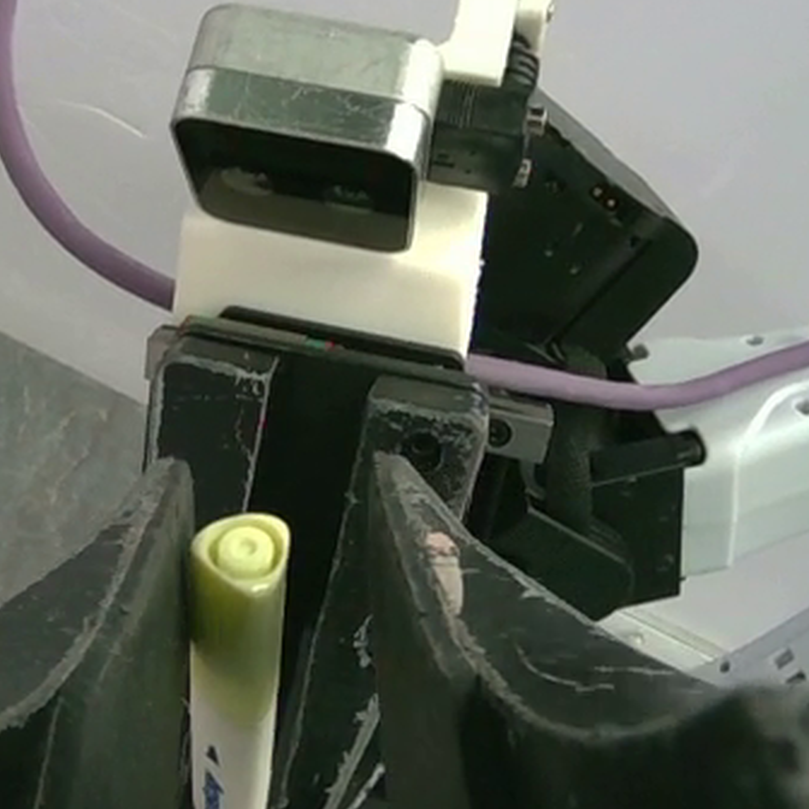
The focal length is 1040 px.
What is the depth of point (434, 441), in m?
0.181
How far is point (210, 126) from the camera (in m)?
0.171
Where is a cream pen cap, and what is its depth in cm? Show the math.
Pixel: (244, 540)
Edges: (227, 715), (242, 515)
Size in pixels = sqrt((242 - 227)^2 + (715 - 515)^2) = 201 px
Physical size: about 2.8 cm
Depth = focal length * physical size / size in pixels = 1040 * 2.8 / 201 = 14.5 cm
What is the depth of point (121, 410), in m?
0.720
